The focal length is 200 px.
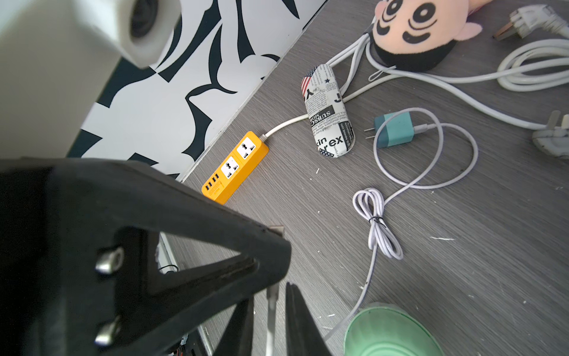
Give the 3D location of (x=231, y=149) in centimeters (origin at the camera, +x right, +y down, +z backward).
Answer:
(-9.9, -6.5, -45.7)

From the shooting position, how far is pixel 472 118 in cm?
27.1

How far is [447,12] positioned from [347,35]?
0.610ft

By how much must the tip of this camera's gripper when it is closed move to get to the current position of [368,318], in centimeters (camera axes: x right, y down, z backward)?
(9.3, 7.7, -10.0)

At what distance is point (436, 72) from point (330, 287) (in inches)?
13.46

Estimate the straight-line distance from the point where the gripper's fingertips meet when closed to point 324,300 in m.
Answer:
0.239

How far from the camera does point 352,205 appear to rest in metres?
0.311

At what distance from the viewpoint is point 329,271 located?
11.78 inches

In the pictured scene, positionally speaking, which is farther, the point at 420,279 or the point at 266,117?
the point at 266,117

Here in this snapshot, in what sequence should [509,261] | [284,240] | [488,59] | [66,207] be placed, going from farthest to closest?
[488,59] > [509,261] > [284,240] > [66,207]

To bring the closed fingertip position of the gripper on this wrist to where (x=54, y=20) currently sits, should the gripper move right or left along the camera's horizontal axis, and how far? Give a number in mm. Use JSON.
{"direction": "left", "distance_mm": 57}

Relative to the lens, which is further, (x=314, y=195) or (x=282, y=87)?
(x=282, y=87)

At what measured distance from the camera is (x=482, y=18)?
29.6 centimetres

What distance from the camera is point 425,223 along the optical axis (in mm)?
263

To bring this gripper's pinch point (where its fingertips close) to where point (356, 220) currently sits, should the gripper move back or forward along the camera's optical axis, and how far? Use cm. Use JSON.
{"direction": "forward", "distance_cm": 20.6}

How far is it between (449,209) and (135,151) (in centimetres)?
57.3

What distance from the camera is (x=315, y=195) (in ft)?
1.119

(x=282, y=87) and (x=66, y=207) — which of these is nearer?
(x=66, y=207)

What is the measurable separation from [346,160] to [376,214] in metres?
0.095

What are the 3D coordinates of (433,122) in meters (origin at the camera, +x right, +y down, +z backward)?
(0.234, -0.077, -0.291)

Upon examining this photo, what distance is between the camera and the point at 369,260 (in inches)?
11.04

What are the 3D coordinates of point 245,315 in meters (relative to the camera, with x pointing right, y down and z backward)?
(-0.011, 0.047, -0.075)

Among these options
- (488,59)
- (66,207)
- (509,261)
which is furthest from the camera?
(488,59)

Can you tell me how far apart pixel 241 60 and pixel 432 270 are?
50.1 centimetres

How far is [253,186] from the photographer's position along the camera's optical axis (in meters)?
0.405

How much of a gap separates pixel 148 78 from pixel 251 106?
20.5cm

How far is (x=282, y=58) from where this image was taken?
46.5 cm
